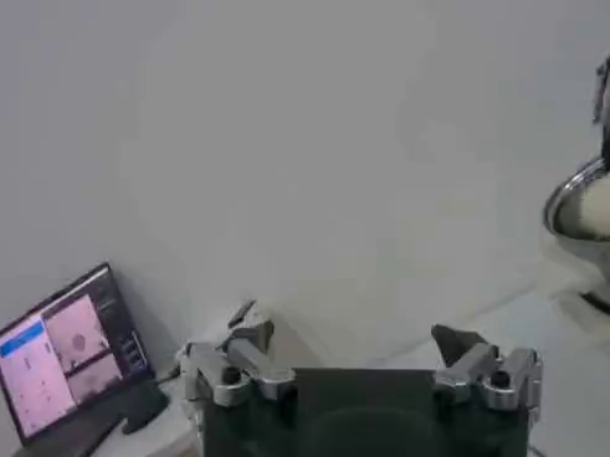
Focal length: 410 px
### distance from camera to the point at (532, 206)?
(A) 33 cm
(B) 8 cm
(C) 17 cm
(D) 66 cm
D

### depth of the point at (519, 246)
(A) 32 cm
(B) 15 cm
(C) 147 cm
(D) 68 cm
D

### From the viewpoint of this shot, is the point at (445, 278) under 100 cm away?
(A) Yes
(B) No
A

### The point at (379, 91) is how far from the camera?
(A) 68 cm
(B) 40 cm
A

